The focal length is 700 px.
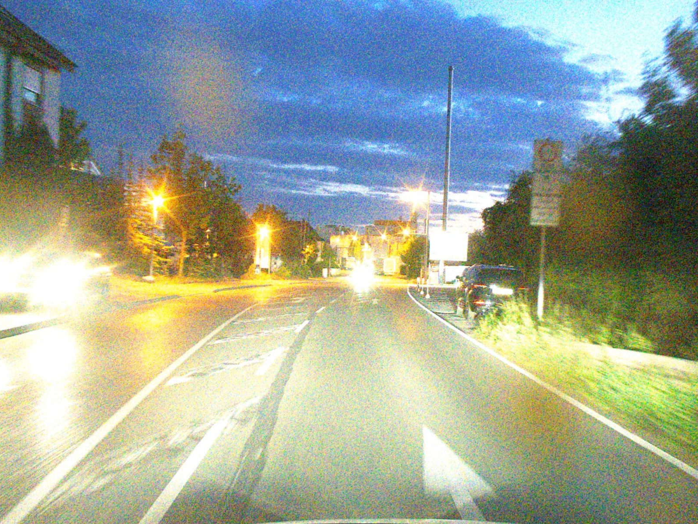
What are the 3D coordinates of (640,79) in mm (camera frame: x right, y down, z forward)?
(4983, -2970, 11967)

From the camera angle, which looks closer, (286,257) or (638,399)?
(638,399)

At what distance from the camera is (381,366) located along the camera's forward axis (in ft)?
34.9

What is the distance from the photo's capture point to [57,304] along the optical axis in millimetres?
17838

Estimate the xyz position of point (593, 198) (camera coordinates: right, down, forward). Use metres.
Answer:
(6.06, -1.48, 17.38)

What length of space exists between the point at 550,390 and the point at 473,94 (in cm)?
712

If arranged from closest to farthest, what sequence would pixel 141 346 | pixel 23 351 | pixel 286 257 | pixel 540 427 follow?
pixel 540 427 → pixel 23 351 → pixel 141 346 → pixel 286 257

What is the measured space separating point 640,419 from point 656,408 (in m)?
0.20

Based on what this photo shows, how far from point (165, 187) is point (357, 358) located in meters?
32.5

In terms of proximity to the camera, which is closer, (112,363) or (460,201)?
(112,363)

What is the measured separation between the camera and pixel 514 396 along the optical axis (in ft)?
27.8

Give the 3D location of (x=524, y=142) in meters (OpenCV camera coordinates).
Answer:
(3.56, -2.32, 14.28)

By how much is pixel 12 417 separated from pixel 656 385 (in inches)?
243

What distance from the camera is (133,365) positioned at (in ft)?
33.3

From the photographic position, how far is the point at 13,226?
20072mm

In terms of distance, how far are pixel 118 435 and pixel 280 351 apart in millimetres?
6078

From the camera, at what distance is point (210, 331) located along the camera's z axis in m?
15.5

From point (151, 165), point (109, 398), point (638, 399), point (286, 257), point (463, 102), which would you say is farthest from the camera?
point (286, 257)

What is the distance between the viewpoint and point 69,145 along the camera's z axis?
120 feet

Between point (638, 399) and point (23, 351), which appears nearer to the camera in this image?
point (638, 399)

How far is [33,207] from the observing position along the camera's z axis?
2196 cm

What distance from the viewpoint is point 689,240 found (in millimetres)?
13811

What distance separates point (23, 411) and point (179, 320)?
11114mm
